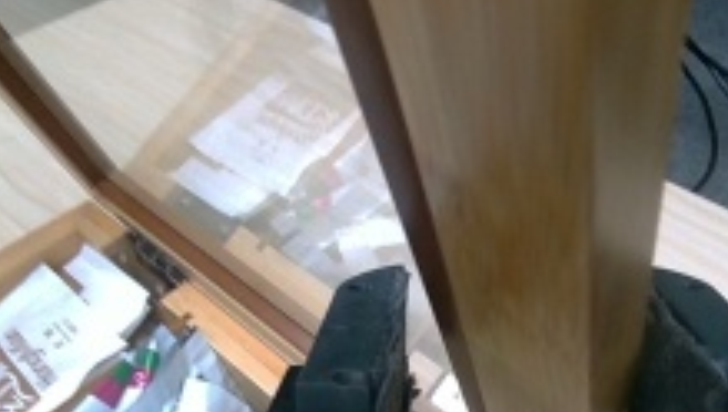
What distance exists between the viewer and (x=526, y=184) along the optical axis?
6.4cm

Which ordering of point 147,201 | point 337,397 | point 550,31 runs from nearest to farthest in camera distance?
point 550,31 → point 337,397 → point 147,201

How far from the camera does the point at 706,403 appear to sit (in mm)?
71

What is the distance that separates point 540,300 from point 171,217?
212mm

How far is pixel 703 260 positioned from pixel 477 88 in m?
0.323

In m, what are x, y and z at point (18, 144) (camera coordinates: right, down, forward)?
(-0.202, -0.035, 0.459)

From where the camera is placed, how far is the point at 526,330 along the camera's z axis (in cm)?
8.1

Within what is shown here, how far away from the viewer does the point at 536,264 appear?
71 millimetres

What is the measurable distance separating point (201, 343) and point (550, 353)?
16.8 cm

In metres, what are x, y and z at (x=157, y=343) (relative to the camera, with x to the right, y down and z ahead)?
(-0.064, 0.044, 0.235)

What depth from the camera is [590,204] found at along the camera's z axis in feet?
0.198

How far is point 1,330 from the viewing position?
0.267 metres

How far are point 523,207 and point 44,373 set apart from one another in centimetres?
22.0

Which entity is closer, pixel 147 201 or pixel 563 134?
pixel 563 134

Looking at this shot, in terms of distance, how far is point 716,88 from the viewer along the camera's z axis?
60.22 inches

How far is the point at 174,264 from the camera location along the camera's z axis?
265 mm

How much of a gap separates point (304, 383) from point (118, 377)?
0.579 feet

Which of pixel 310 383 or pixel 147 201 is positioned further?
pixel 147 201

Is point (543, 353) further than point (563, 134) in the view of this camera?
Yes

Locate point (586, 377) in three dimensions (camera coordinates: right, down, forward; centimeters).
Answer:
(2.5, 1.9, 7.9)

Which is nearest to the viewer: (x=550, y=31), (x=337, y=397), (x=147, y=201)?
(x=550, y=31)

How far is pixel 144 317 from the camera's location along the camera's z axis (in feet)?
0.844
